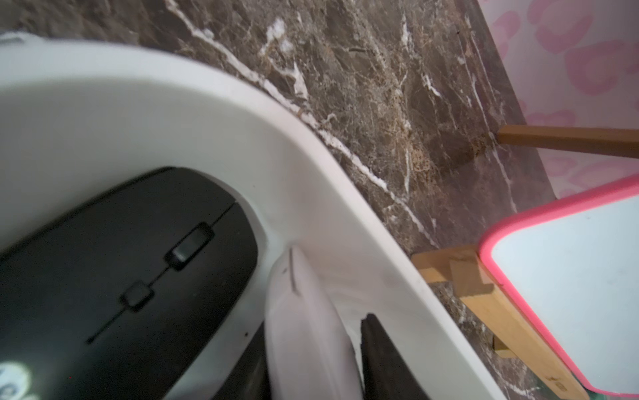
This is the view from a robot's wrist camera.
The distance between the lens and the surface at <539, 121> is 14.0 in.
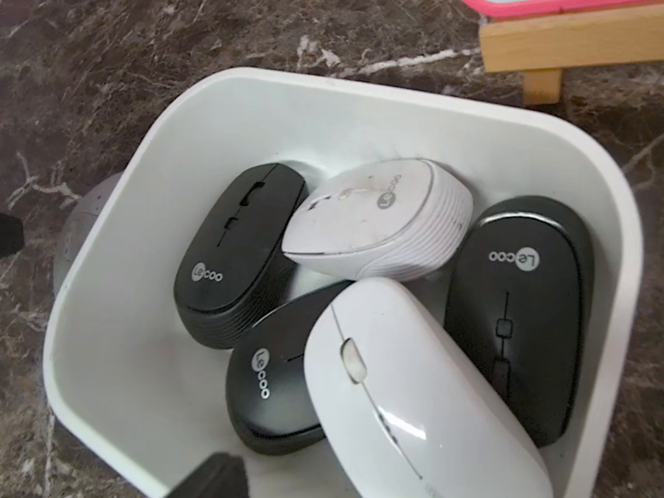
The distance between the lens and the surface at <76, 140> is 17.6 in.
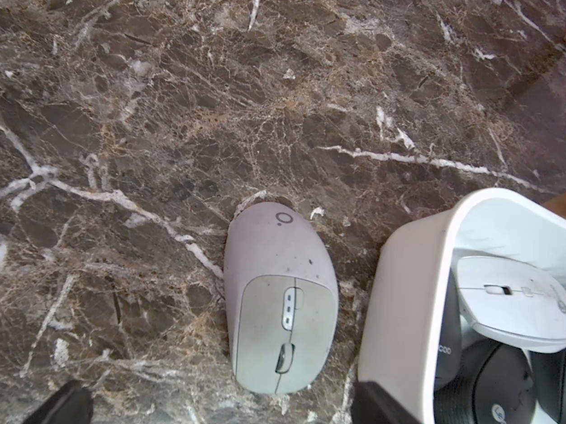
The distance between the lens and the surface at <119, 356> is 6.1 in.
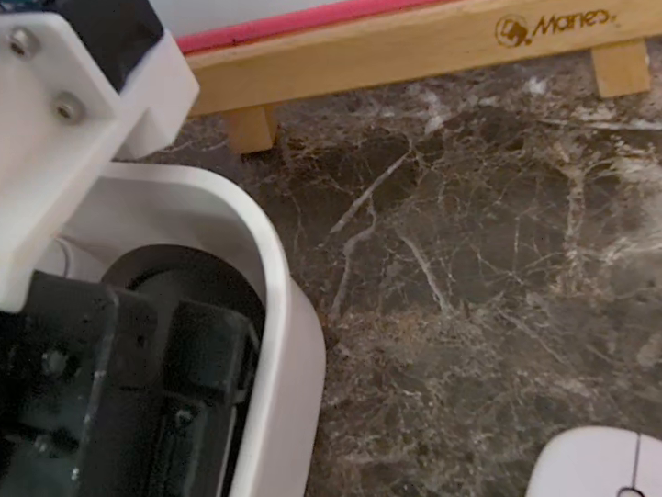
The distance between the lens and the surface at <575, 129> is 9.2 in.
